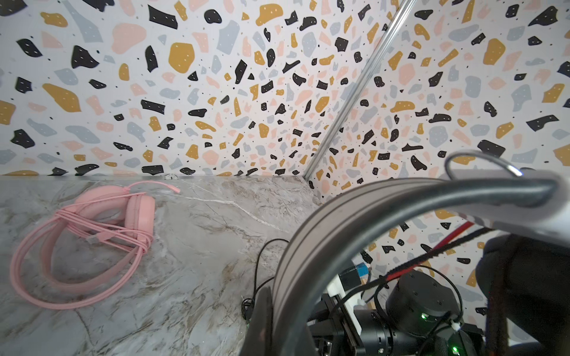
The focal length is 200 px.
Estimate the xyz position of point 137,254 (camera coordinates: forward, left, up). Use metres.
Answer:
(0.401, 0.288, -0.125)

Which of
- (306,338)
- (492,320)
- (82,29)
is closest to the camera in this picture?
(306,338)

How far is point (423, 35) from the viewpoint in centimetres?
64.7

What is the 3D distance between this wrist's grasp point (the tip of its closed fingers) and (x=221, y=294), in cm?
42.9

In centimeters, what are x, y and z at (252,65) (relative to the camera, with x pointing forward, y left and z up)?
(56.4, 8.1, 32.1)

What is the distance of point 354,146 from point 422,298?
673 mm

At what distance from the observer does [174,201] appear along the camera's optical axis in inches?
22.75

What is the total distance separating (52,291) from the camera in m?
0.347

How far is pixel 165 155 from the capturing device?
613 millimetres

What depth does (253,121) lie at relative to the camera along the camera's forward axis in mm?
685

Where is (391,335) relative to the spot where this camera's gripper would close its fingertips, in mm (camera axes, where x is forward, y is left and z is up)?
(184, -155, -142)

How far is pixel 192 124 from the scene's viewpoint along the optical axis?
1.939 feet

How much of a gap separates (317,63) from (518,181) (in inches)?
27.84

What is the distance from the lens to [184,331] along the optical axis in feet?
1.263

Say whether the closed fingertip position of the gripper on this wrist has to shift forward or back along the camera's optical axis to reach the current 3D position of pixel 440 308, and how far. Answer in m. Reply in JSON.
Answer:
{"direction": "forward", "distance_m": 0.151}

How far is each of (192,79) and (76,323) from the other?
0.518 m

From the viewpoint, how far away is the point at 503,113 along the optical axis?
528 mm

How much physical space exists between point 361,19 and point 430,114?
0.359m

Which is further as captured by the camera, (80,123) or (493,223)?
(80,123)

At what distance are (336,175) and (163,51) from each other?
2.411 feet

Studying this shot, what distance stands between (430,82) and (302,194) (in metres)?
0.570

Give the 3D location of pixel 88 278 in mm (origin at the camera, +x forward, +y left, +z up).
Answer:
(379, 368, -162)

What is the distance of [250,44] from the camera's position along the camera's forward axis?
524 mm

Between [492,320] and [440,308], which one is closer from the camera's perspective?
[492,320]

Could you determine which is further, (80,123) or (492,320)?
(80,123)

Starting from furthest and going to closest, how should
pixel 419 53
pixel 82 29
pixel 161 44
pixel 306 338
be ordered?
pixel 419 53 → pixel 161 44 → pixel 82 29 → pixel 306 338

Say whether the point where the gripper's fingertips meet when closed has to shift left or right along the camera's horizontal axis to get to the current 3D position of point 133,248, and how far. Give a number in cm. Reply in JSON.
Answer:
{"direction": "left", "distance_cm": 29.6}
